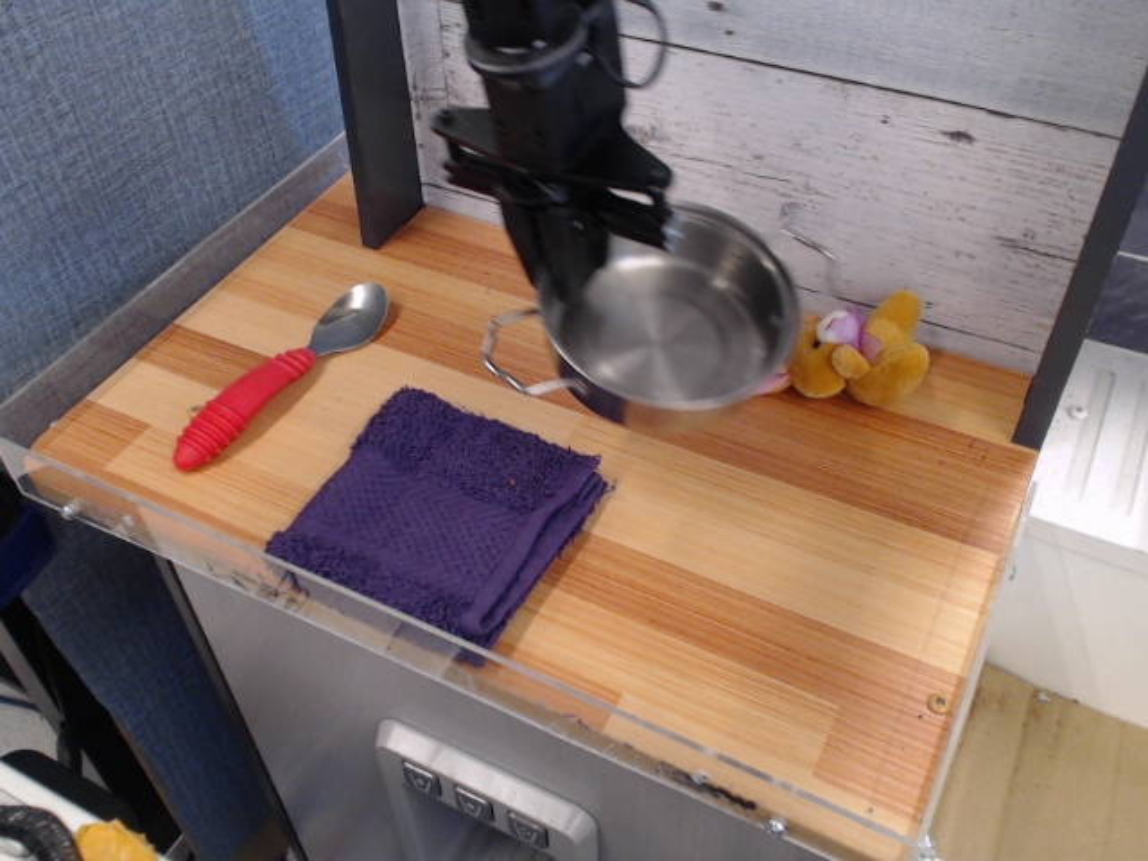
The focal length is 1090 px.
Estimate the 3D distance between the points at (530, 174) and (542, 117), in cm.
2.7
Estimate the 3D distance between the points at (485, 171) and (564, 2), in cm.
8.7
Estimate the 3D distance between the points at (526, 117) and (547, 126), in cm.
0.9
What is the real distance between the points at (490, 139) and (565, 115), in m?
0.041
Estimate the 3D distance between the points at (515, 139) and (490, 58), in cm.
3.5
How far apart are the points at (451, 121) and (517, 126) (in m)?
0.046
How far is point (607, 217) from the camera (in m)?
0.395
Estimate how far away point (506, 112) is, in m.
0.373
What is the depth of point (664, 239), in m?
0.386
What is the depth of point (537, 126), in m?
0.370
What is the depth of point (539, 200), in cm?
40.9
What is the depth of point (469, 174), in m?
0.422
